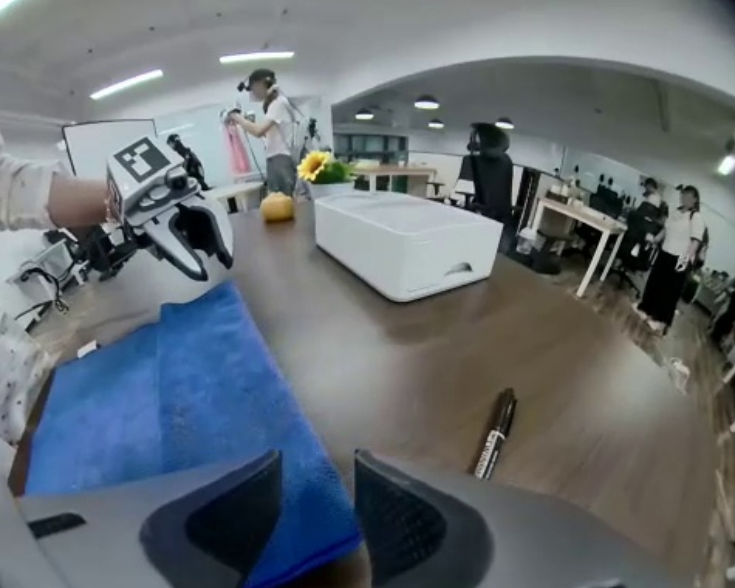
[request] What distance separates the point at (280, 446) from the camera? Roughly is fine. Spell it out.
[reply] Twelve centimetres
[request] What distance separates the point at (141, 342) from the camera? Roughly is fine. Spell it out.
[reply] Eighteen centimetres
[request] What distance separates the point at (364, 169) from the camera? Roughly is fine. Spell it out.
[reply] Two hundred eighty-seven centimetres
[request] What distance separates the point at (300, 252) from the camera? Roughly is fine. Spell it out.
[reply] Forty-two centimetres
